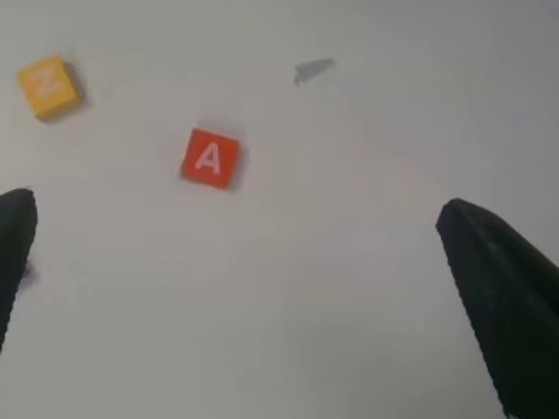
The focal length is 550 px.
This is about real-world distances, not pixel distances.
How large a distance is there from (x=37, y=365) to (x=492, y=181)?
0.31 m

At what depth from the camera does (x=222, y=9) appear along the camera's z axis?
0.35 meters

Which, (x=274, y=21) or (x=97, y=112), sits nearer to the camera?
(x=97, y=112)

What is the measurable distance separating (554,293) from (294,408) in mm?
266

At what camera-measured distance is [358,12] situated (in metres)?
0.37

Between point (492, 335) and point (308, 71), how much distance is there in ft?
0.91

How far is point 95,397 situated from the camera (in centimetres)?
32.1

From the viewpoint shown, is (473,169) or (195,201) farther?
(473,169)

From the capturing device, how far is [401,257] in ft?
1.19

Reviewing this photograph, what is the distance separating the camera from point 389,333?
356mm

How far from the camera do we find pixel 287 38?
14.19 inches

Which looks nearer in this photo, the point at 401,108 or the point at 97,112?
the point at 97,112

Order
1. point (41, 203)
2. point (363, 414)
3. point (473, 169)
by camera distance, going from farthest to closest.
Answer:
point (473, 169) → point (363, 414) → point (41, 203)

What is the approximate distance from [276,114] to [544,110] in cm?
17.4

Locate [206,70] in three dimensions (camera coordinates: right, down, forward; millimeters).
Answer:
(-47, -88, 350)

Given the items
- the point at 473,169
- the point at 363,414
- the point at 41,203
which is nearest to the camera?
the point at 41,203

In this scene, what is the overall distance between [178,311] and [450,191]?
0.619ft

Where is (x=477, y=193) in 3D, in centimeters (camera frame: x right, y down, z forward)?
(12.4, -1.0, 37.3)

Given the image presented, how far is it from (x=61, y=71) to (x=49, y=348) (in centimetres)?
17.0

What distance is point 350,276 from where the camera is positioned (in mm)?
355

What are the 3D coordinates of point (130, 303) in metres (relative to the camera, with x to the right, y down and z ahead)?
(-0.092, 0.058, 0.330)

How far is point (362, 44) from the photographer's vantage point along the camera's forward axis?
0.37 m

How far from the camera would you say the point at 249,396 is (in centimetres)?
33.7
